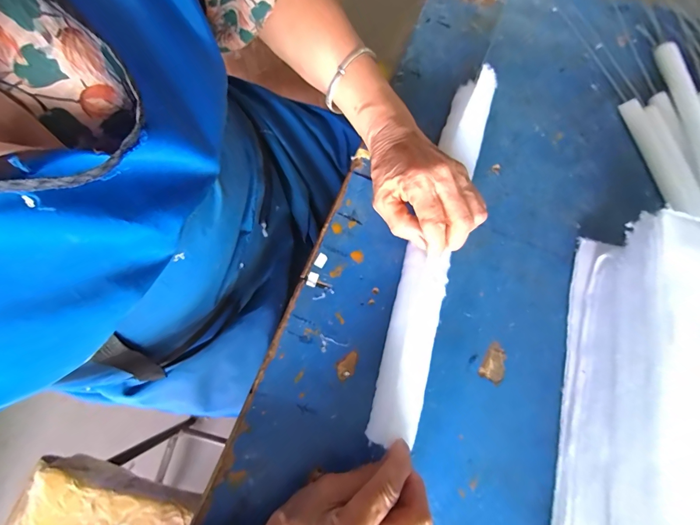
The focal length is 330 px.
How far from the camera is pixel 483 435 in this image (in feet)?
0.838

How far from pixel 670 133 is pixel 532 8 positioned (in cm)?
21.0

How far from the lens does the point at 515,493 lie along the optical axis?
0.245m

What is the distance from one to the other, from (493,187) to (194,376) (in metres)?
0.365

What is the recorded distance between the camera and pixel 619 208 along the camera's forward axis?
30.9 centimetres

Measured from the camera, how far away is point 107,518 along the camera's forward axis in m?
0.416

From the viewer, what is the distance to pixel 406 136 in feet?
0.911

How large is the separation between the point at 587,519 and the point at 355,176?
12.17 inches

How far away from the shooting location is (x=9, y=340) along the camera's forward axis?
0.149 meters

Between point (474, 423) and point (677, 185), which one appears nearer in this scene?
point (474, 423)

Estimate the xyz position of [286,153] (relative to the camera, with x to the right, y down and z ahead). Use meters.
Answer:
(-0.077, -0.131, 0.395)

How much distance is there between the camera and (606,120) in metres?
0.338

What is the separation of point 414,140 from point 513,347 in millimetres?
193

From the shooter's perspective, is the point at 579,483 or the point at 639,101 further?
the point at 639,101

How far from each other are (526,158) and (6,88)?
0.373 m

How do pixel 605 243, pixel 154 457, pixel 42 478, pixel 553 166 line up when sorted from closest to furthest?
pixel 605 243, pixel 553 166, pixel 42 478, pixel 154 457

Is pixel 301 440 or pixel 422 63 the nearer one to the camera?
pixel 301 440

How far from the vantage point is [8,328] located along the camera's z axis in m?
0.148

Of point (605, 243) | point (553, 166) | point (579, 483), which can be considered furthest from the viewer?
point (553, 166)

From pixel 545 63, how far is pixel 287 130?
0.991 ft

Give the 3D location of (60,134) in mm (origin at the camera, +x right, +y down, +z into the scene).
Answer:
(-133, -59, 150)

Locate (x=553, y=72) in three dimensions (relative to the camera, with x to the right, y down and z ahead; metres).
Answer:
(0.222, -0.208, 0.357)

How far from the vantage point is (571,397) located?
25.5 centimetres
